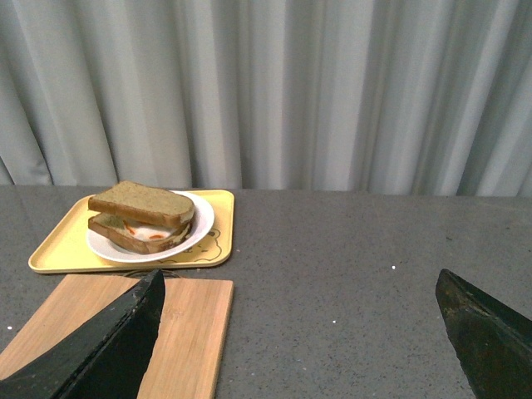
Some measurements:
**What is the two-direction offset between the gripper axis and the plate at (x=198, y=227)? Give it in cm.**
Left by 11.8cm, down by 22.8cm.

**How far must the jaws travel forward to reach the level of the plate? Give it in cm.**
36.3cm.

